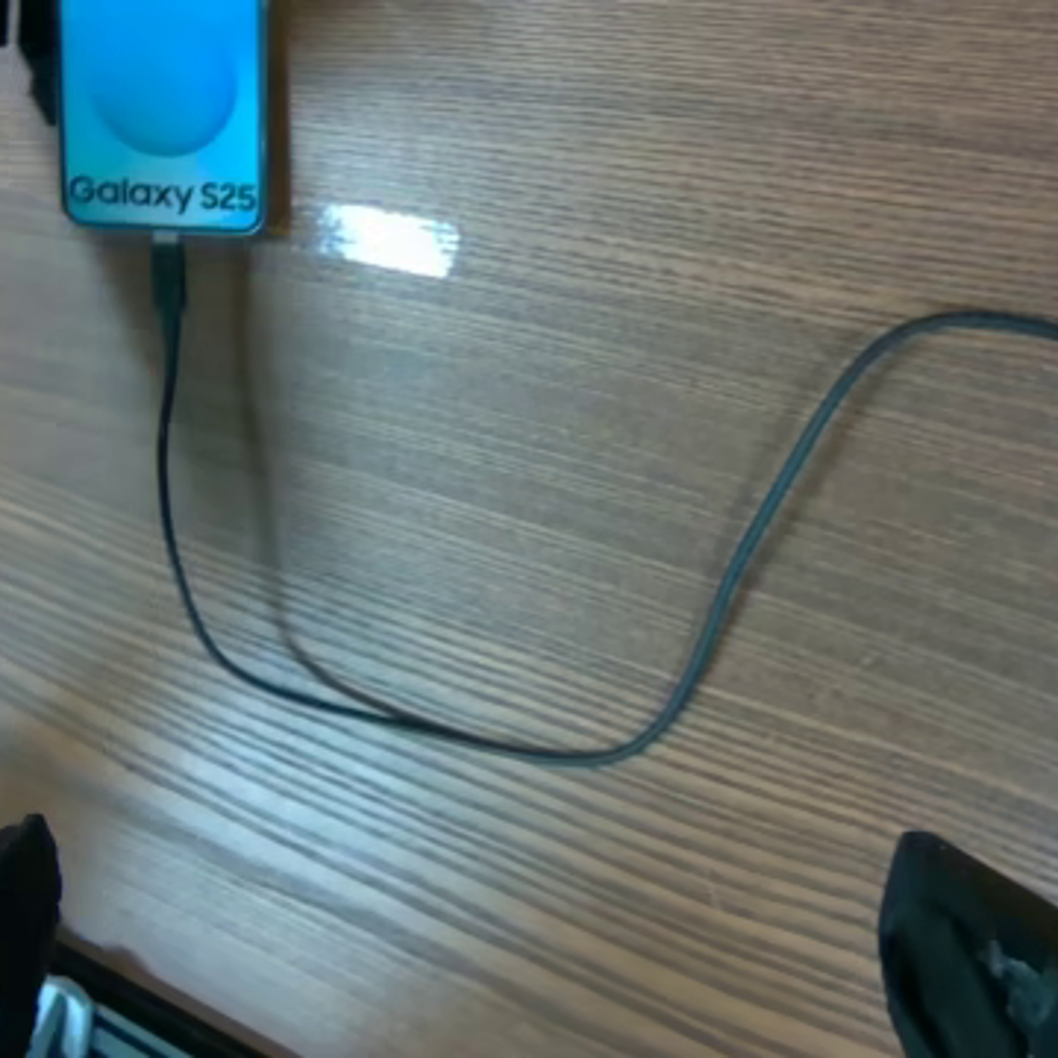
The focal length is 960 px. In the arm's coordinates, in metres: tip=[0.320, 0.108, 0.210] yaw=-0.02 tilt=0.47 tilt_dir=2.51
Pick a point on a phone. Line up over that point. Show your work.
Phone: at (163, 57)
Spot straight below the gripper: (748, 534)
Offset right in the picture: about -0.208 m
Offset up in the picture: about 0.158 m
Picture right, in the arm's axes = (cos(yaw), sin(yaw)) = (cos(-0.02), sin(-0.02)) = (1.000, -0.020)
Picture up, in the arm's axes = (-sin(yaw), cos(yaw)) = (0.020, 1.000)
Move = offset right * picture right + offset up * picture up = -0.208 * (1.000, -0.020) + 0.158 * (0.020, 1.000) = (-0.205, 0.162) m
Goal = tip + move = (0.320, 0.108) + (-0.205, 0.162) = (0.115, 0.270) m
Length of the move = sqrt((-0.205)^2 + 0.162^2) = 0.261 m
Lined up before moving (within 0.02 m)? 0.261 >= 0.02, so no
